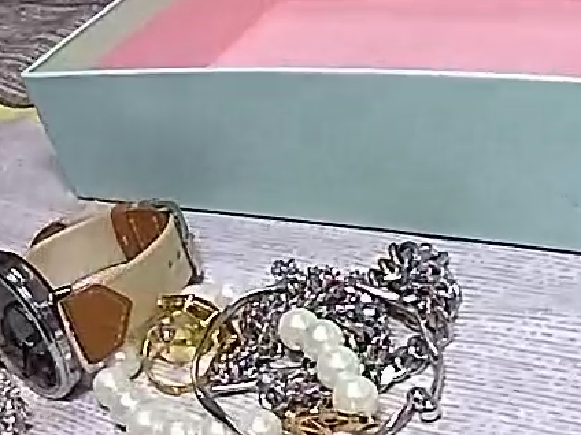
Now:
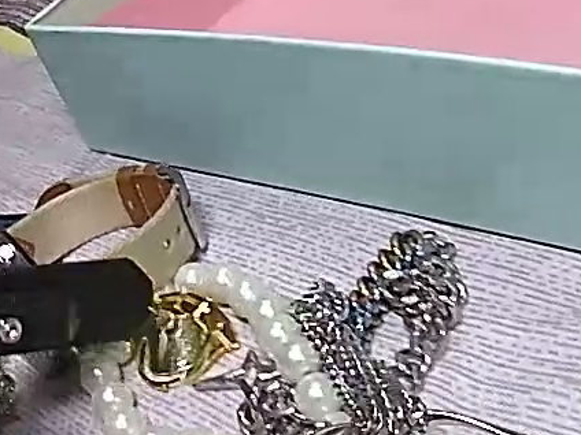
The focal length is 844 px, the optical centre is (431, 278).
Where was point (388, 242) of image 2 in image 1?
[385, 253]
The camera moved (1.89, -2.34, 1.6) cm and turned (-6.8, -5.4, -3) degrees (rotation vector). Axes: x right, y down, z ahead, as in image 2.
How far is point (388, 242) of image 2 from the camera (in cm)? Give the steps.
Same point in image 1: (385, 253)
Lens distortion: small
Without the rotation = (385, 253) rotated by (6.8, 5.4, 3) degrees = (469, 152)
Parallax in y = 152 − 242 = -90 px
Pixels from centre = 152 − 278 = -126 px
Depth = (focal length × move down − pixels from centre × move ahead) / parallax = (844 × (-2.34) − (-126) × 1.6) / (-90) = (-1974.96 − (-201.6)) / (-90) = -1773.36 / (-90) = 19.7 cm
